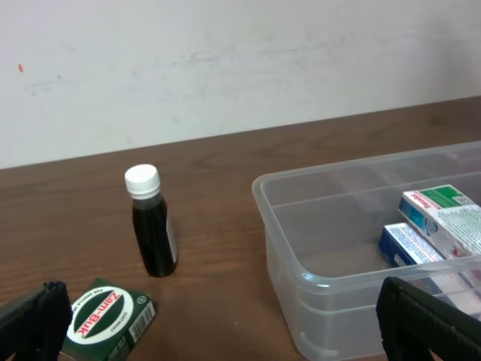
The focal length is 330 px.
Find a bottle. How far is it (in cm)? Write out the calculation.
Position in the image: (151, 222)
Edge pixels: (133, 225), (168, 216)
Apparent span = √((168 − 133)² + (225 − 216)²) = 36 px
True span ≈ 3.3 cm
Distance from the camera = focal length × true span / apparent span = 330 × 3.3 / 36 = 30.2 cm
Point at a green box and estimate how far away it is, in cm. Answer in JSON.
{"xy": [114, 312], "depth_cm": 26.8}
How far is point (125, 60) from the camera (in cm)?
53.2
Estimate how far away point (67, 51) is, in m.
0.511
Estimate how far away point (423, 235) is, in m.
0.295
